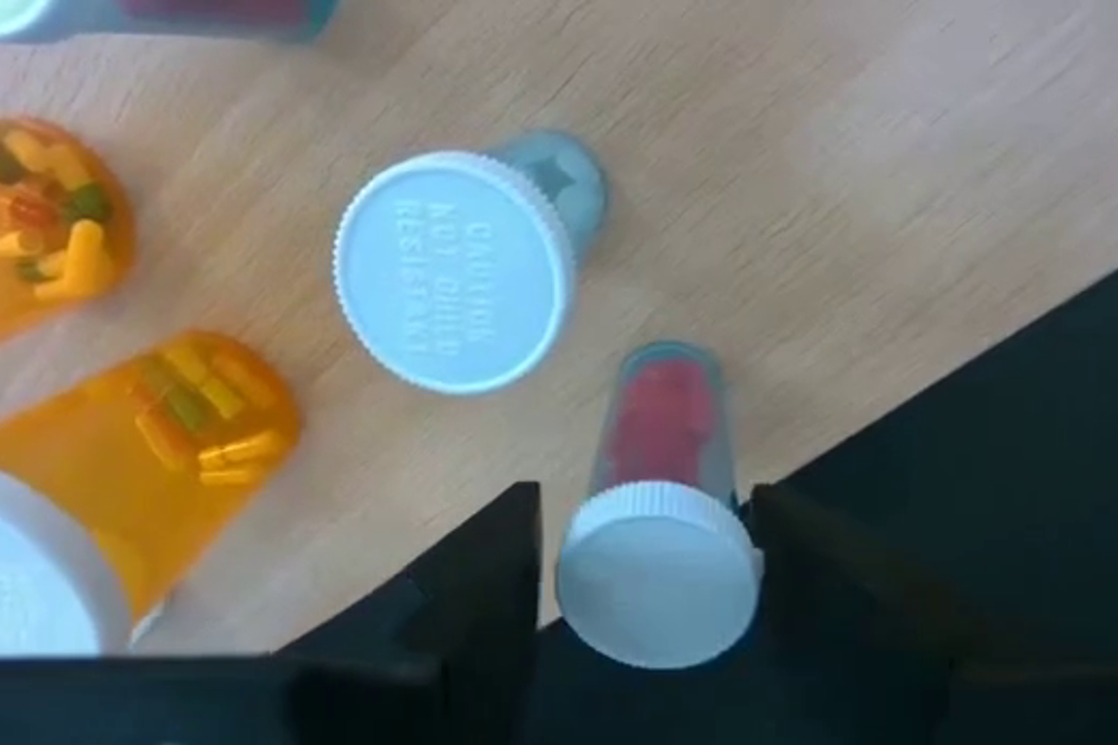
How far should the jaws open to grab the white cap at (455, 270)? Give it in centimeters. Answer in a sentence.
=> The breadth of the white cap at (455, 270) is about 2.5 centimeters.
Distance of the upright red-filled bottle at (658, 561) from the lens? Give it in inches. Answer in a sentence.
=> The upright red-filled bottle at (658, 561) is at a depth of 3.4 inches.
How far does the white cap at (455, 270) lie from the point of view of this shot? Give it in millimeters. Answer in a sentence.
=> From the lens, the white cap at (455, 270) is about 74 millimeters away.
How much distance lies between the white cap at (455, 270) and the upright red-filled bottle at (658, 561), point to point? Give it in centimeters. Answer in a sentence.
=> The 3D distance between the white cap at (455, 270) and the upright red-filled bottle at (658, 561) comes to 4.3 centimeters.
